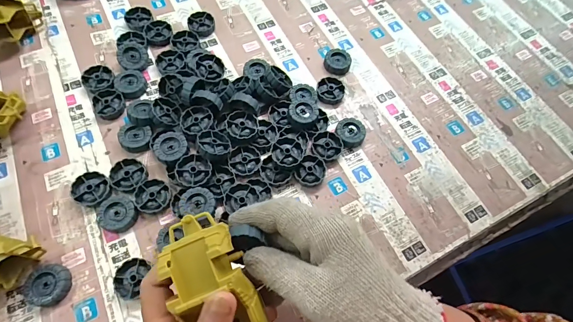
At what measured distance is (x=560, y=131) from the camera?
42.0cm

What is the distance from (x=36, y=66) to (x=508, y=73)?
2.192 feet

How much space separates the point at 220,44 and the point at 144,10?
0.405 ft

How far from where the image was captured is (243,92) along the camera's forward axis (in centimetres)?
39.0

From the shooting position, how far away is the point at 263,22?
0.485 m

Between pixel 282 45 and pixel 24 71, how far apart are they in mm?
352

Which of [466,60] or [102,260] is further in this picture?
[466,60]

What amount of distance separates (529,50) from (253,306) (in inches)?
21.66

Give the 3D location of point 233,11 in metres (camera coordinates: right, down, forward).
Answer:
(-0.084, -0.234, 0.491)

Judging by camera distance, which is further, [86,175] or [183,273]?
[86,175]

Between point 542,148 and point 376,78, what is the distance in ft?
0.769

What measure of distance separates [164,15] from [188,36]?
6.5 cm

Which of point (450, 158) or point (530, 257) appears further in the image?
point (530, 257)

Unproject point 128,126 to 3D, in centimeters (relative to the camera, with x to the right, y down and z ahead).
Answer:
(-19.2, -4.2, 38.1)

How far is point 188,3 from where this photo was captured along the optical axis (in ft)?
1.611

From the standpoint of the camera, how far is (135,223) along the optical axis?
34.5cm

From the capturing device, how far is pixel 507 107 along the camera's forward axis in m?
0.438

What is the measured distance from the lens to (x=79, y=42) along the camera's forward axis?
0.442m

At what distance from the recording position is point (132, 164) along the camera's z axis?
14.42 inches

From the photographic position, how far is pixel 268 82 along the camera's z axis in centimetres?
41.1

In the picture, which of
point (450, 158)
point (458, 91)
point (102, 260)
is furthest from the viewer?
point (458, 91)

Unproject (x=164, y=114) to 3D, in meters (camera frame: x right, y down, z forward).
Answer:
(-0.150, -0.057, 0.384)

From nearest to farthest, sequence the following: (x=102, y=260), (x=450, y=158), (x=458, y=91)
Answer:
(x=102, y=260) → (x=450, y=158) → (x=458, y=91)
